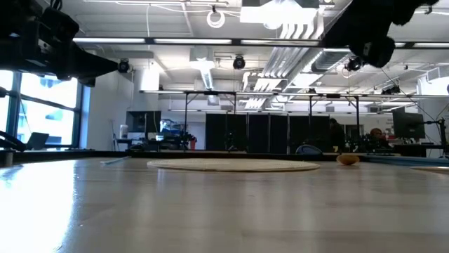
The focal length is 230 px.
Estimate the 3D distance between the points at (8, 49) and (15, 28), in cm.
4.9
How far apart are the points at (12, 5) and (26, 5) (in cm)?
2.0
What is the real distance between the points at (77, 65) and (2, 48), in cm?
11.0
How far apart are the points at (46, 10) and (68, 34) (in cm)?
4.5
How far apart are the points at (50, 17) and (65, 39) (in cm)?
4.2
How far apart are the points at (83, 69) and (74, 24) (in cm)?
9.8
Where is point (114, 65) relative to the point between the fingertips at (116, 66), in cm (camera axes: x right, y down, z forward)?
-0.1, 0.0, -0.5
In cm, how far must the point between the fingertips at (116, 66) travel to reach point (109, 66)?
1.2
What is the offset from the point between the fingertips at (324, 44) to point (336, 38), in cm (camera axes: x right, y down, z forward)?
1.0, -0.4, -1.1
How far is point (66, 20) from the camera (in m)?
0.396
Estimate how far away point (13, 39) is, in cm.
37.9
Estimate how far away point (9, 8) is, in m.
0.379
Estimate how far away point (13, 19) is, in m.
0.381
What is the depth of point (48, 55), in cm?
35.9
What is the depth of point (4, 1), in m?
0.377
